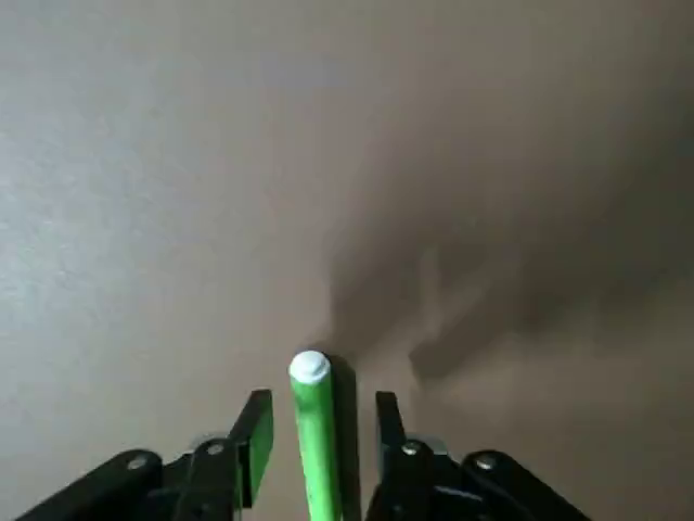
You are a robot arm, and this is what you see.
1. how far away is the light green marker at column 317, row 434 from the camera in this shot
Roughly is fine. Don't use digits.
one hundred sixty-seven millimetres
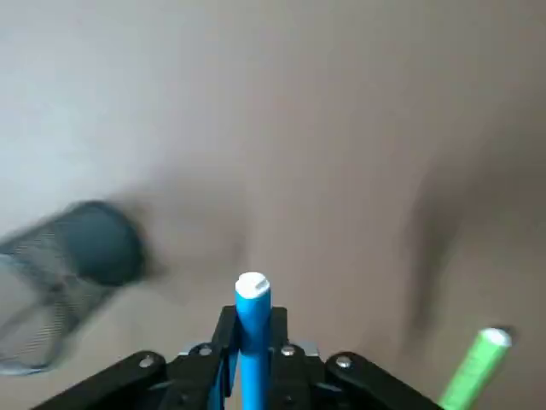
2. how far away is the spot at pixel column 321, row 252 from the camera in this shot
Roughly is fine. Don't use digits.
two hundred fifty-nine millimetres
